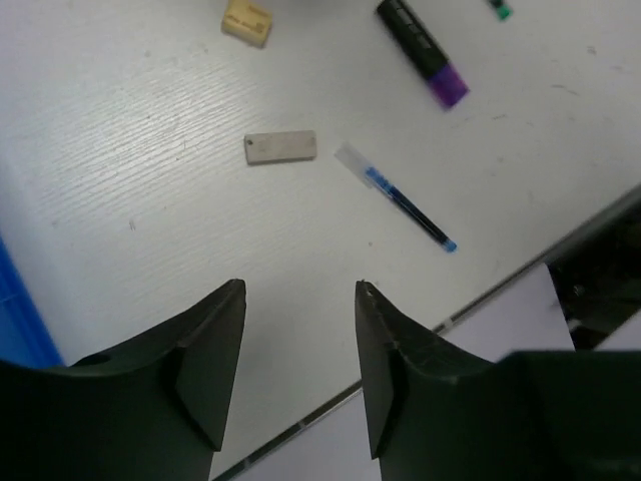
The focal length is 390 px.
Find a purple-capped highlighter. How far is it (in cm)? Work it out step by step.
Pixel: (406, 20)
Endpoints: (410, 58), (434, 41)
Span in pixels = sqrt((434 - 410)^2 + (58 - 41)^2) = 29 px
Real span ≈ 2.5 cm
Distance = focal length * real span / span in pixels = 390 * 2.5 / 29 = 33.6 cm
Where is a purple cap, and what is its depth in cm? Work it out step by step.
Pixel: (446, 84)
Endpoints: (438, 72), (458, 101)
Span in pixels = sqrt((458 - 438)^2 + (101 - 72)^2) = 35 px
Real span ≈ 3.0 cm
Distance = focal length * real span / span in pixels = 390 * 3.0 / 35 = 33.4 cm
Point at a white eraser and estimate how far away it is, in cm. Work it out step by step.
Pixel: (281, 145)
Endpoints: (246, 150), (315, 144)
Span in pixels = sqrt((315 - 246)^2 + (150 - 144)^2) = 69 px
Real span ≈ 5.5 cm
Distance = focal length * real span / span in pixels = 390 * 5.5 / 69 = 31.1 cm
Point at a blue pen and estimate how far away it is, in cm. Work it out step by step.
Pixel: (353, 159)
Endpoints: (340, 148), (453, 251)
Span in pixels = sqrt((453 - 340)^2 + (251 - 148)^2) = 153 px
Real span ≈ 13.9 cm
Distance = focal length * real span / span in pixels = 390 * 13.9 / 153 = 35.4 cm
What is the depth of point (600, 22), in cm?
40.4
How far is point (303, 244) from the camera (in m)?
0.319
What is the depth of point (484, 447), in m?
0.042
